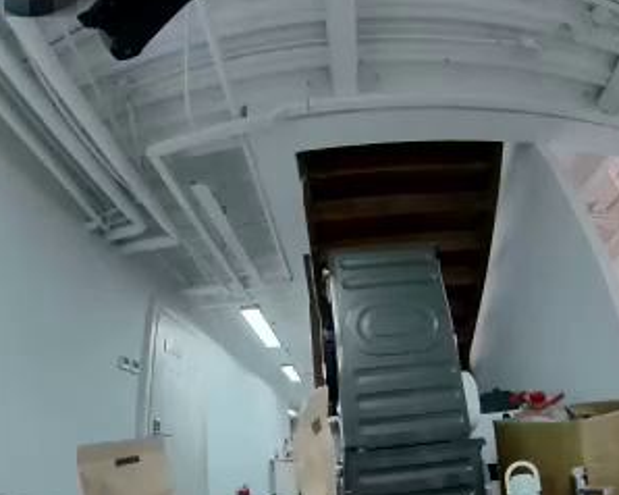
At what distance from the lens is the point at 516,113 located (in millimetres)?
1623

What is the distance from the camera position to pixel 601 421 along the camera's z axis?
0.650 meters

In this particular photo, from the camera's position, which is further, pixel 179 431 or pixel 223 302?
pixel 223 302

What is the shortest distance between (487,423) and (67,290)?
2.576 m

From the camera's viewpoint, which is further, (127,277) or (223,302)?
(223,302)

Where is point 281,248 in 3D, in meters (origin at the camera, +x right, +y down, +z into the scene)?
(-0.220, 0.004, 2.534)

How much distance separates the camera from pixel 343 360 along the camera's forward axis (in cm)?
112.5

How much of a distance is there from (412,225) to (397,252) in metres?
0.920

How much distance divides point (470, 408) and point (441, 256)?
4.861ft

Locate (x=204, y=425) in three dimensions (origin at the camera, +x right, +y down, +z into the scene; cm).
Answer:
(-109.4, 173.2, 273.2)

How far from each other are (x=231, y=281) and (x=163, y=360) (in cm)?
93.0

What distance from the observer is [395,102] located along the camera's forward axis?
162.4cm

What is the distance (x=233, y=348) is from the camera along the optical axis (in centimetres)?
399.4

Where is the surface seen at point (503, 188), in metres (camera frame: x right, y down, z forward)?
(1.339, -0.479, 2.084)

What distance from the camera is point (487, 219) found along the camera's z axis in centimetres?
210.3

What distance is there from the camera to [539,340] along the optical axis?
1.654 m

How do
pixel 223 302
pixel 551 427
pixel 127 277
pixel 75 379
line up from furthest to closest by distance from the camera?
pixel 223 302, pixel 127 277, pixel 75 379, pixel 551 427

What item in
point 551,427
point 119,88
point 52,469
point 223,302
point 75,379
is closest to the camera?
point 551,427

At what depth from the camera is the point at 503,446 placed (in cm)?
102.8

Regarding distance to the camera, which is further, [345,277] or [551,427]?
[345,277]

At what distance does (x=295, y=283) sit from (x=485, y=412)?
195.7 centimetres

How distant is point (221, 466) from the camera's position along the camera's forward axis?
9.134ft

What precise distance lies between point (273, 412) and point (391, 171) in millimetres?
4250
